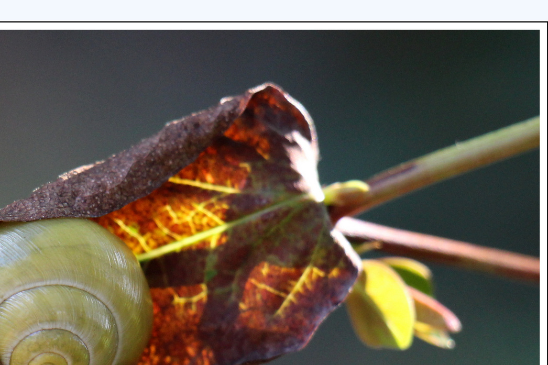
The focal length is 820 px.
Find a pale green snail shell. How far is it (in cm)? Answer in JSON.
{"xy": [56, 305], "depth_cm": 7.0}
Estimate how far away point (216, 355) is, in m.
0.082
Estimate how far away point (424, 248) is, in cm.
9.2
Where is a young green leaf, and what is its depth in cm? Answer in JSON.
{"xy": [382, 308], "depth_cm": 8.9}
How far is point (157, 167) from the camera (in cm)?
7.6
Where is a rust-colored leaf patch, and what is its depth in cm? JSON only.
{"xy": [189, 252], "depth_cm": 8.2}
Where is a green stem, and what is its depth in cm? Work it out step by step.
Pixel: (441, 166)
Opposite edges: (328, 210), (539, 127)
Size in pixels = √((539 - 328)² + (210 - 127)²) = 227 px
Actual size ≈ 2.3 cm
Distance from the camera = focal length · actual size / size in pixels = 820 · 2.3 / 227 = 8.3 cm
